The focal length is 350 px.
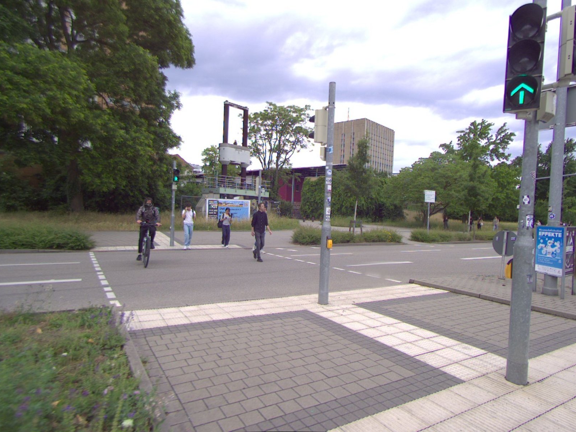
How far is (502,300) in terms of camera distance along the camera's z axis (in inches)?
245

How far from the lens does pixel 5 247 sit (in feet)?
38.8

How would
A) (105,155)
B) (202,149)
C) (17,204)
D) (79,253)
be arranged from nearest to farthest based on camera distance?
(79,253), (105,155), (17,204), (202,149)

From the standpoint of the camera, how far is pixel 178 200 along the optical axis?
3393 cm

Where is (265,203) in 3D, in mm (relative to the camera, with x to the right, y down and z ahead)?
(-1872, -986, 29248)

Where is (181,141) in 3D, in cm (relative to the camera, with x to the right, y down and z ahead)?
(-727, -489, 2423)

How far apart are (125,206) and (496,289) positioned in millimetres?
28055

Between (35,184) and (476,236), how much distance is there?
35.9 m

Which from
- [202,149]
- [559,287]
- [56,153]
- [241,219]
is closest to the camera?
[559,287]

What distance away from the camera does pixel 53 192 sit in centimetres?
2766

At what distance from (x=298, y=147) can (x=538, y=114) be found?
50168 millimetres

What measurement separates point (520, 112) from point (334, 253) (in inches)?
449

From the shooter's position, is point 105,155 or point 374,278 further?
point 105,155

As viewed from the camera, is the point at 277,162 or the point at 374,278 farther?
the point at 277,162

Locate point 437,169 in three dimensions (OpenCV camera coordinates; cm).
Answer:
(1490, -439, 3525)

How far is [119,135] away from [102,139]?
100 centimetres

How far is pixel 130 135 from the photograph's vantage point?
20067 mm

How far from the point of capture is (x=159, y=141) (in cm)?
2269

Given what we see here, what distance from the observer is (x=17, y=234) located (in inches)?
482

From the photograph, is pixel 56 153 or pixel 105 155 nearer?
pixel 56 153

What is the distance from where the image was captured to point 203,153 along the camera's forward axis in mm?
55764

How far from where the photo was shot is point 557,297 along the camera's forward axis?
6.49 m

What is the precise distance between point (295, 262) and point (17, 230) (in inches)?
380
